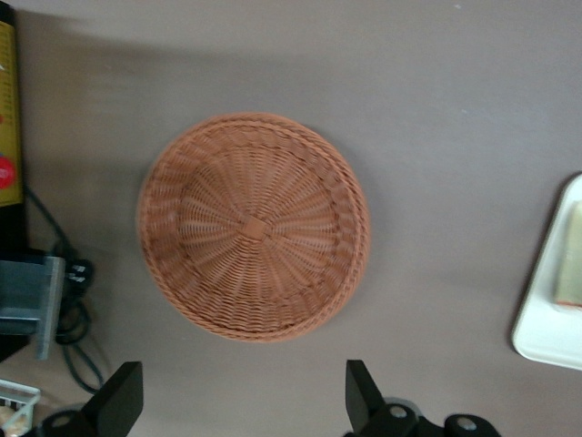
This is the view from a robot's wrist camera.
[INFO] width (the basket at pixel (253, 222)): 287 mm
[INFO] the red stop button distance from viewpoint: 453 mm
